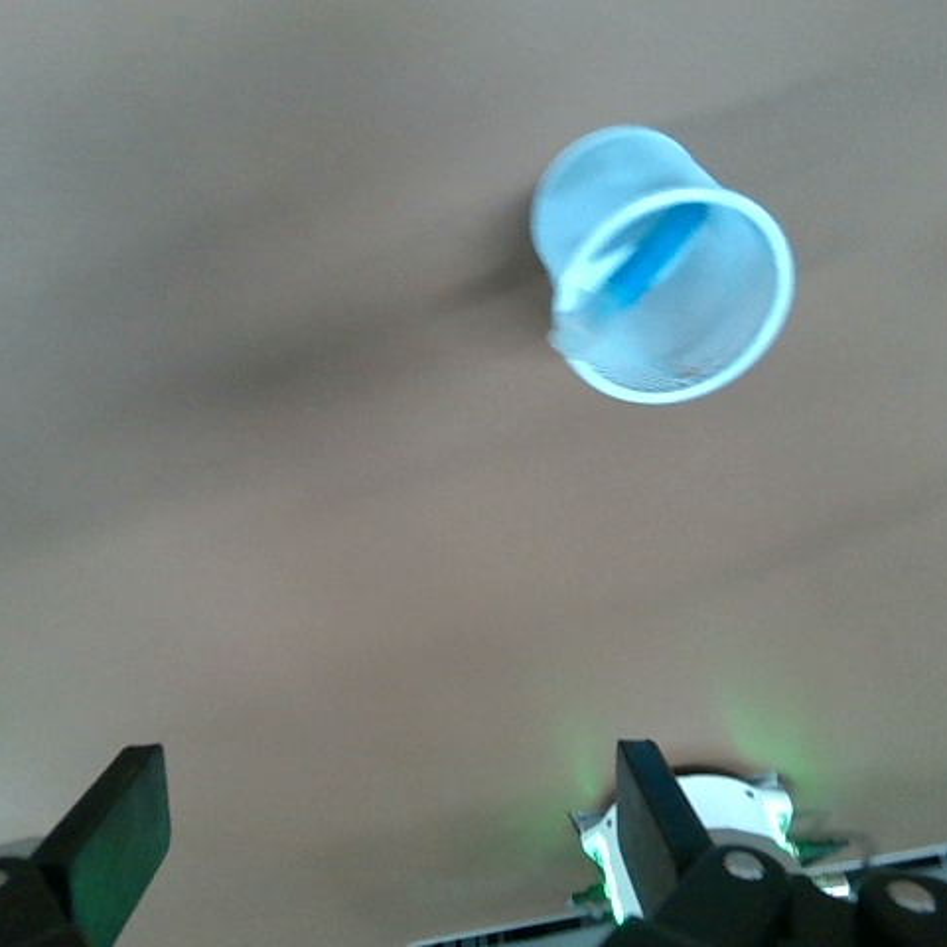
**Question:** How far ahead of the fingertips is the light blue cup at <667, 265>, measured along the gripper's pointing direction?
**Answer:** 22.8 centimetres.

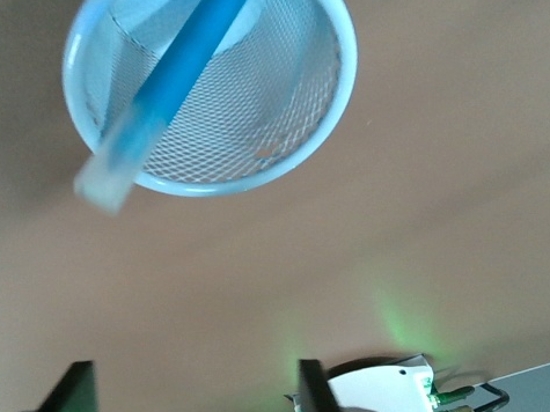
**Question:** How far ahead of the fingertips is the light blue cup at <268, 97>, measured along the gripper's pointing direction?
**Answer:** 4.1 centimetres.

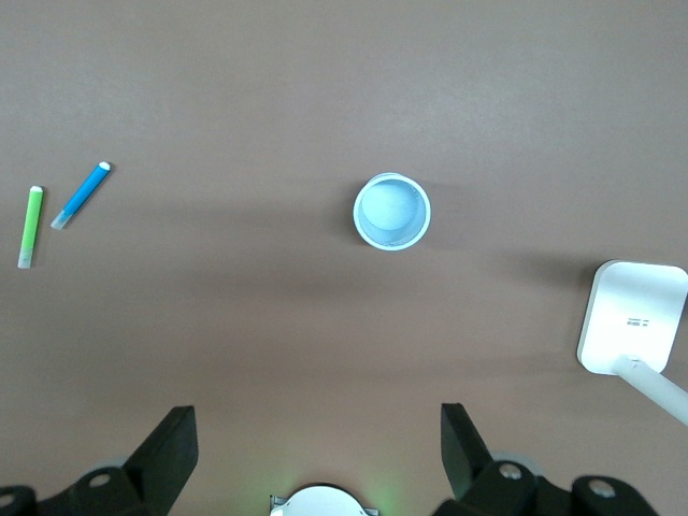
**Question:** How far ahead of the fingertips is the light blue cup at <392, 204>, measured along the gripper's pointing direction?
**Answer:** 42.7 centimetres.

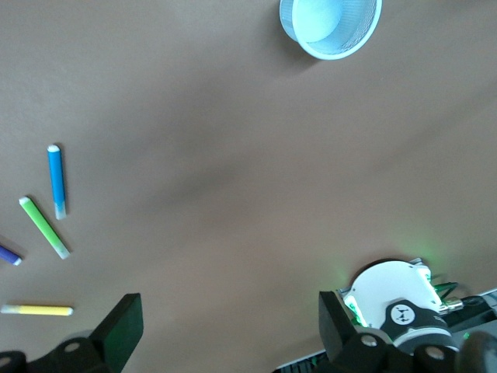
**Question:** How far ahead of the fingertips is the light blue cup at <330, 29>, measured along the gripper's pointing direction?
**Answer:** 24.9 centimetres.

